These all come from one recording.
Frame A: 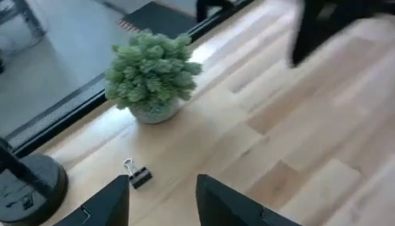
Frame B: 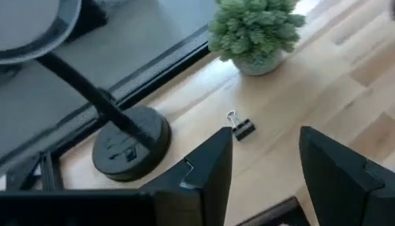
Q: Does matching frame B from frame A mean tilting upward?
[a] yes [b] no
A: [b] no
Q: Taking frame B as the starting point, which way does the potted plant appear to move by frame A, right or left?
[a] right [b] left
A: [b] left
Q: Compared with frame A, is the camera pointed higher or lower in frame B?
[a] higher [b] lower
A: [b] lower
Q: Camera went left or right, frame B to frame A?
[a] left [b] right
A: [b] right
